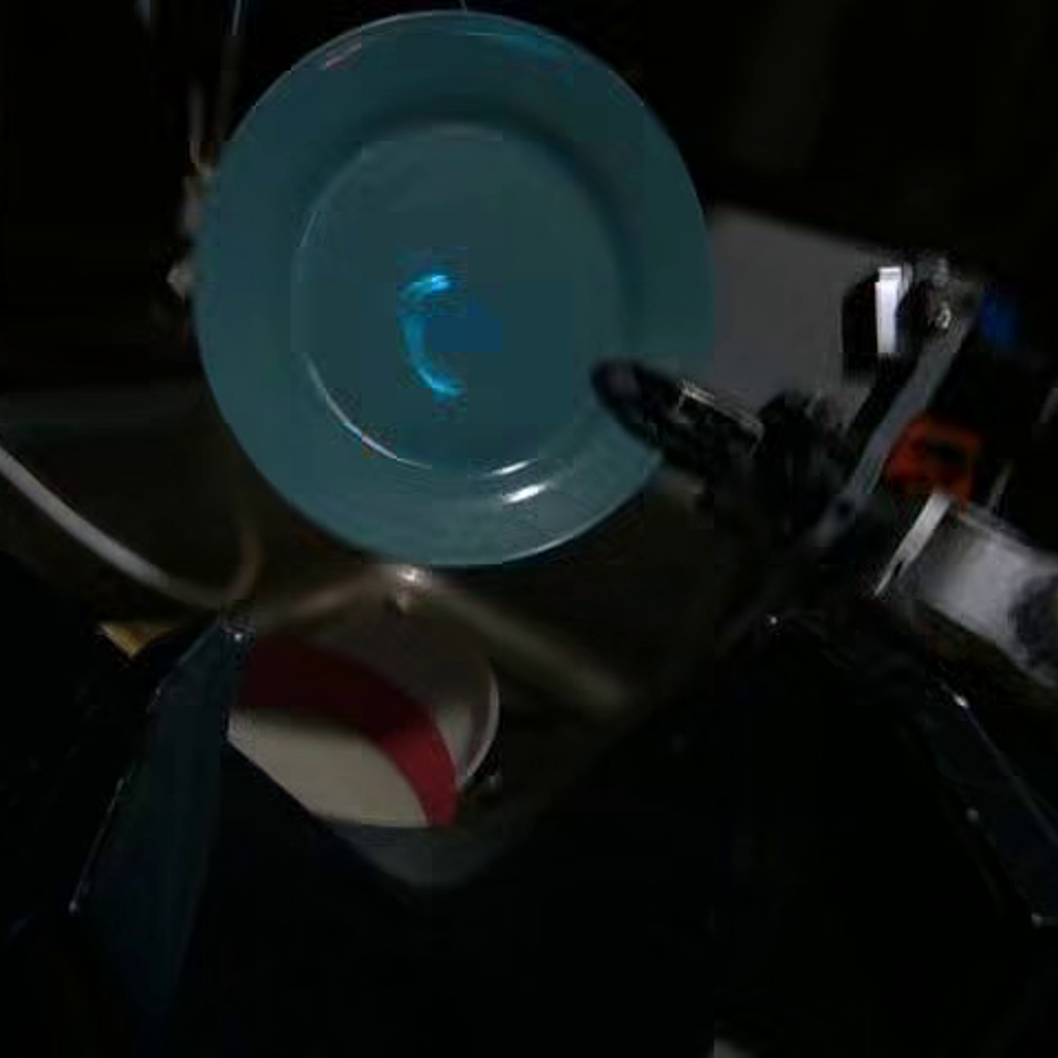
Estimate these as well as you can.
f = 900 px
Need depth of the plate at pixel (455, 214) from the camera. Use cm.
Roughly 35.3 cm from the viewpoint.

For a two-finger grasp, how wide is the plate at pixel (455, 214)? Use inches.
Best guess: 6.5 in.

